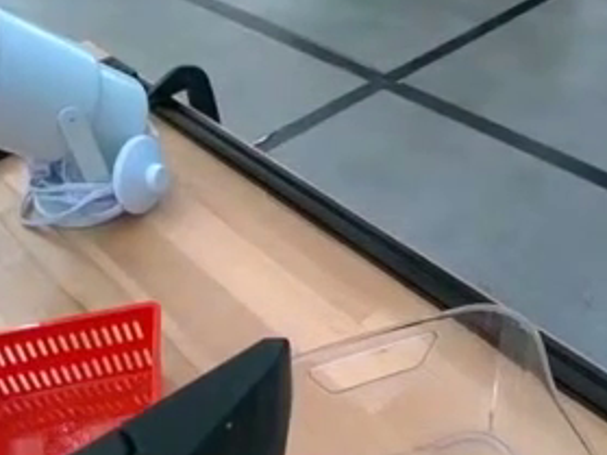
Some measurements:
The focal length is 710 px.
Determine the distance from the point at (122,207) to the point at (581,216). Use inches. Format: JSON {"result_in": 60.1}
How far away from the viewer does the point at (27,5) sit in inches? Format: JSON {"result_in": 134.3}
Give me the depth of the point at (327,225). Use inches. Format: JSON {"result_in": 24.2}
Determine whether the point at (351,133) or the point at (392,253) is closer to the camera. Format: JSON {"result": "point at (392,253)"}
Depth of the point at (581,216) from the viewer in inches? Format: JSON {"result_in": 73.3}
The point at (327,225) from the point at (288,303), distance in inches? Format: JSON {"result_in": 3.5}
